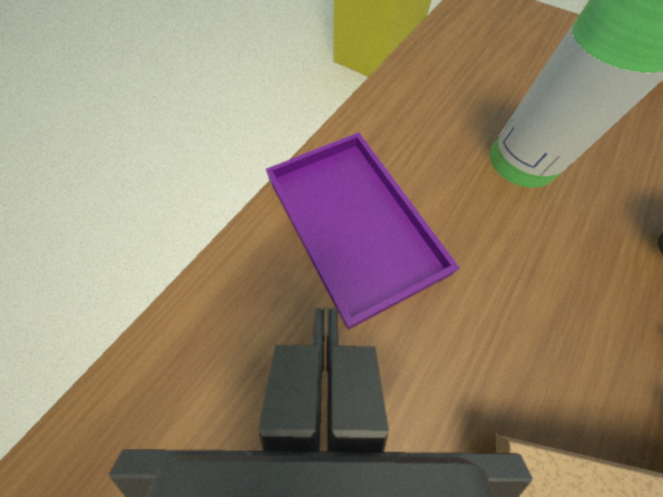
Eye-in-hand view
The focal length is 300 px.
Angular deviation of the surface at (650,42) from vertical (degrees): 0
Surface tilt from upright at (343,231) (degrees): 90
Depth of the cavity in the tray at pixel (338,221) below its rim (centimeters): 1.0
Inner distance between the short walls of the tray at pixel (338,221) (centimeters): 12.9
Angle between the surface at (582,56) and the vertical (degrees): 0
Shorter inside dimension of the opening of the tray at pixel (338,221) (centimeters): 7.6
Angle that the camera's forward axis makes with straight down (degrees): 25
